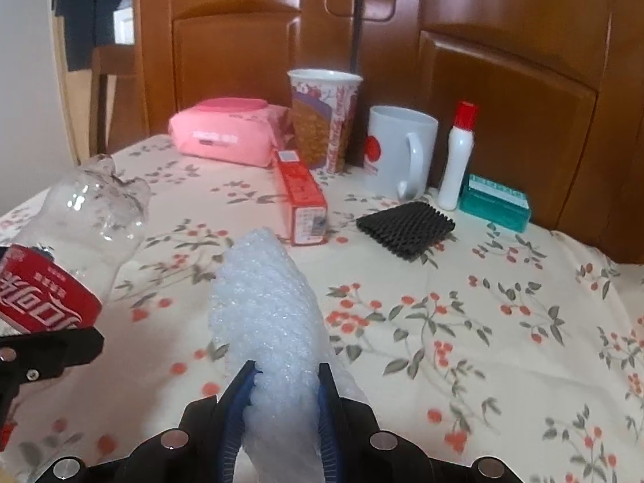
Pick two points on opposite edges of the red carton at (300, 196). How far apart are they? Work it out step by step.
Actual span ≈ 3.5 cm
Edges: (283, 200), (322, 192)
Span in pixels = sqrt((322 - 283)^2 + (200 - 192)^2) = 40 px
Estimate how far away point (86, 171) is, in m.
0.159
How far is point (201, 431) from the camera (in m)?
0.081
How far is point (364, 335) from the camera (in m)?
0.235
